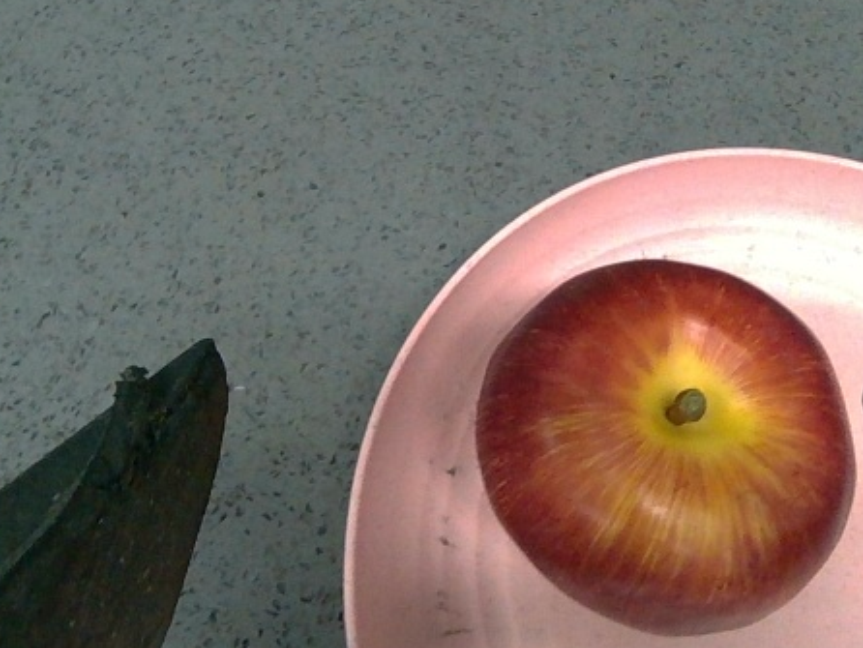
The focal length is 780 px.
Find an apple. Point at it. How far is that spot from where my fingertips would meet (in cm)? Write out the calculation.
Where the fingertips would meet: at (542, 374), depth ≈ 10.2 cm
Apple: at (666, 447), depth ≈ 14.0 cm
Forward = object depth - fingertip depth = 14.0 - 10.2 = 3.8 cm
Right of the fingertips ≈ 2.7 cm
Down from the fingertips ≈ 2.1 cm
Distance = sqrt(forward^2 + right^2 + down^2) = sqrt(3.8^2 + 2.7^2 + 2.1^2) = 5.1 cm
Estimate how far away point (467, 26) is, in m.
0.305
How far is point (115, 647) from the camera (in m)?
0.076
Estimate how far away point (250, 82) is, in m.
0.290
